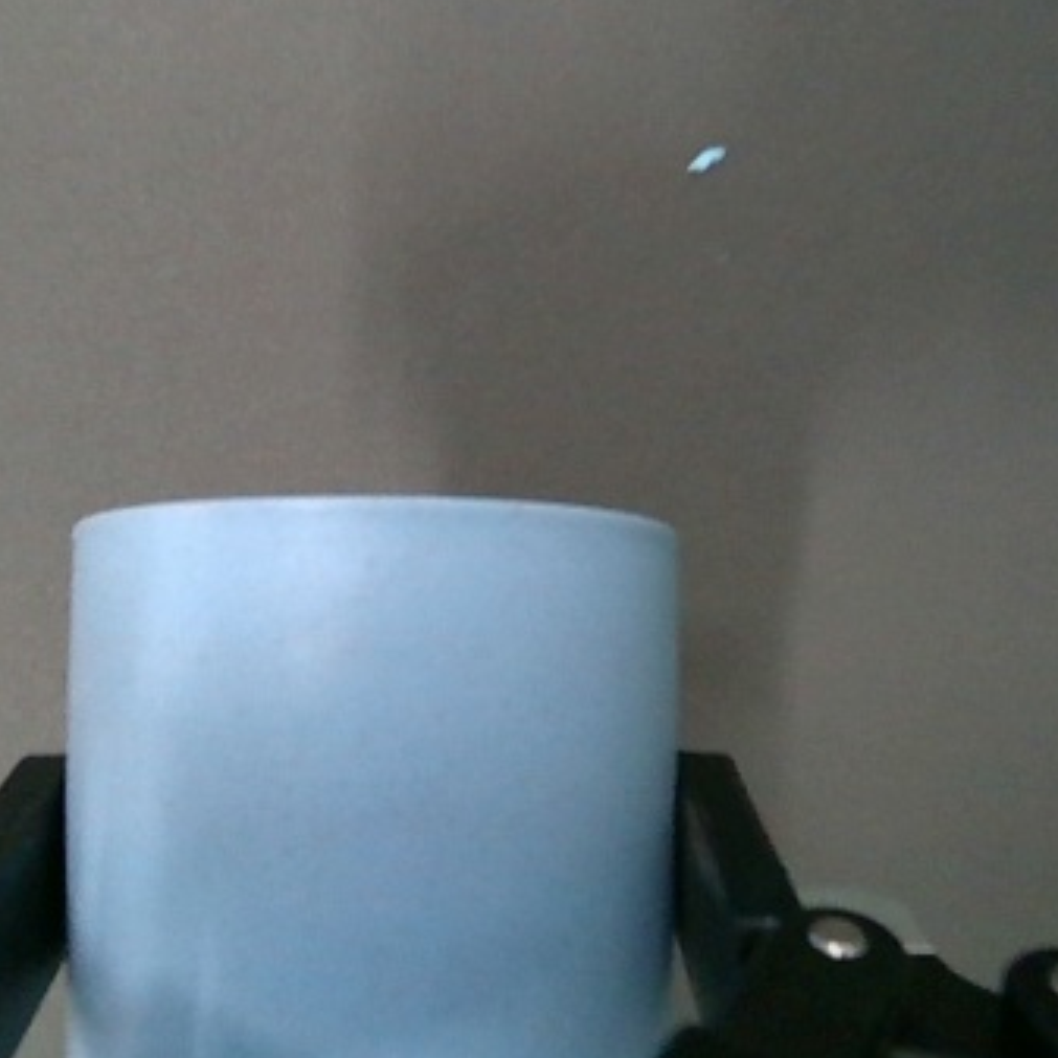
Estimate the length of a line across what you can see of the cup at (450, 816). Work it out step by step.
Actual span ≈ 6.4 cm
Edges: (70, 816), (670, 816)
Span in the image = 670 - 70 = 600 px
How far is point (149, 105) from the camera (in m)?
0.258
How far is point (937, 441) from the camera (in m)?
0.258
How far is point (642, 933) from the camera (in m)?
0.126
